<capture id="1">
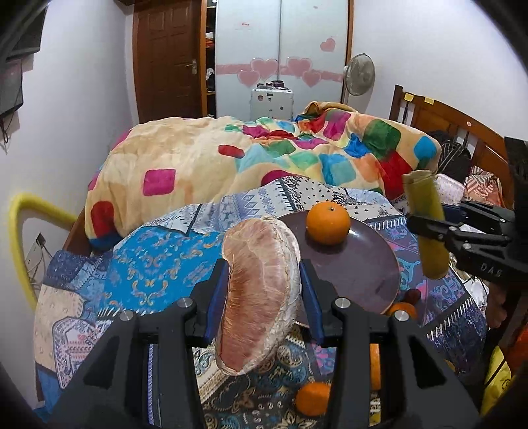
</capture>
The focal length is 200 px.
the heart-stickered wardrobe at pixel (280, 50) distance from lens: 148.4 cm.
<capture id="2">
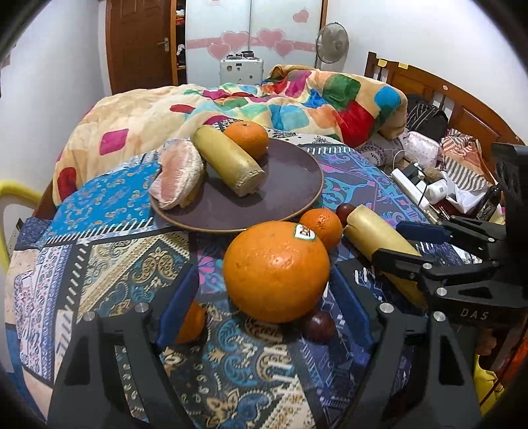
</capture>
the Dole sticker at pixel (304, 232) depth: 11.4 cm.
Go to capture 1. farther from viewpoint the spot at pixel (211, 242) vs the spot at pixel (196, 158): The spot at pixel (196, 158).
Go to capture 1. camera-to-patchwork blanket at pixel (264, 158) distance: 50.2 cm.
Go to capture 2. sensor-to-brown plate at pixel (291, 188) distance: 21.6 cm.
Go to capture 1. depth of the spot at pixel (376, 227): 30.5 cm.
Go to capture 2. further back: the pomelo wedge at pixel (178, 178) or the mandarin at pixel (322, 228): The pomelo wedge.
